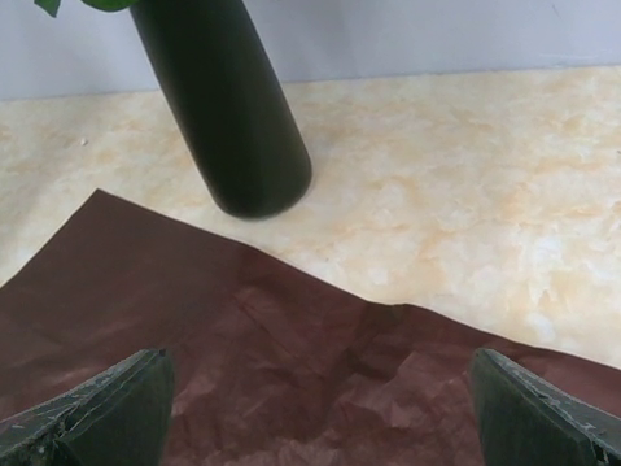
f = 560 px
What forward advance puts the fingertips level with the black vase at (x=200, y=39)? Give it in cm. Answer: 30.9 centimeters
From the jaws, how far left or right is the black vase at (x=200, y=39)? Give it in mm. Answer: 89 millimeters to the left
